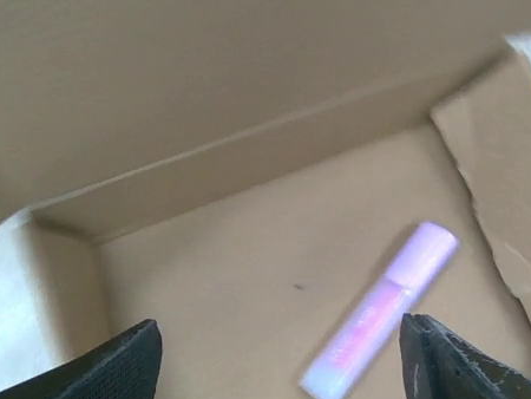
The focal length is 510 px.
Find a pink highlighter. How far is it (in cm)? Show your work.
Location: (360, 339)
Opposite edges: (314, 397), (445, 229)
Size in the image = sqrt((445 - 314)^2 + (397 - 229)^2) = 213 px
Real size ≈ 11.9 cm
Distance = focal length * real size / size in the image = 510 * 11.9 / 213 = 28.5 cm
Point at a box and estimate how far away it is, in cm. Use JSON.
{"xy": [176, 100], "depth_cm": 19.7}
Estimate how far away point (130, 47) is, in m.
0.163
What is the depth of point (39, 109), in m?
0.168
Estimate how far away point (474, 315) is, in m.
0.301
